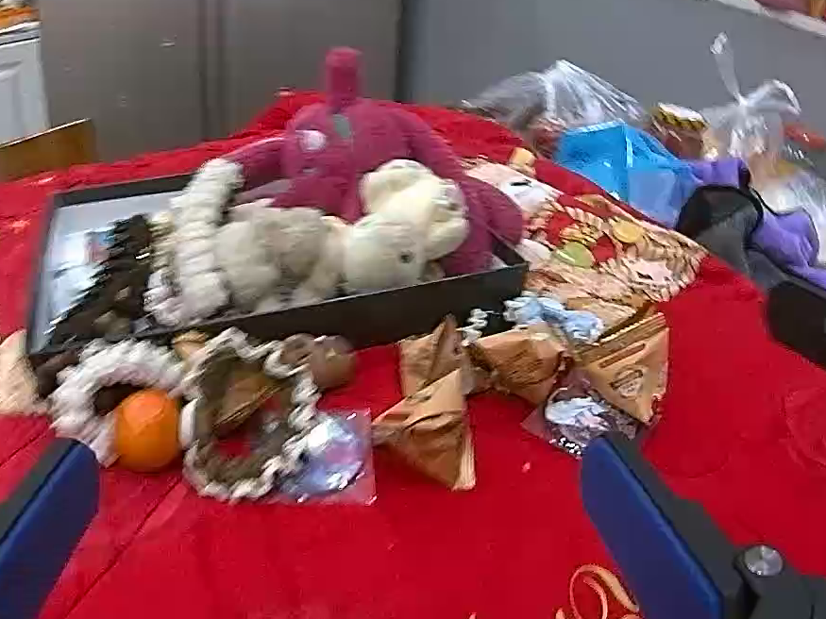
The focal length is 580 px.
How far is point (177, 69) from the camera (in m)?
1.281
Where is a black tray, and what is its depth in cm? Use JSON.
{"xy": [379, 317], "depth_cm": 34.3}
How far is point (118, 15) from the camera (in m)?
1.161
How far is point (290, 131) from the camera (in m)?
0.427
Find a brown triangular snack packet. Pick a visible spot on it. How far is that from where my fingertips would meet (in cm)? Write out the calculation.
Where the fingertips would meet: pixel (341, 420), depth: about 13.1 cm
Brown triangular snack packet: pixel (427, 428), depth: about 24.8 cm
Forward = object depth - fingertip depth = 24.8 - 13.1 = 11.7 cm
Right of the fingertips: about 3.8 cm
Down from the fingertips: about 3.5 cm
Straight-line distance = sqrt(forward^2 + right^2 + down^2) = sqrt(11.7^2 + 3.8^2 + 3.5^2) = 12.8 cm
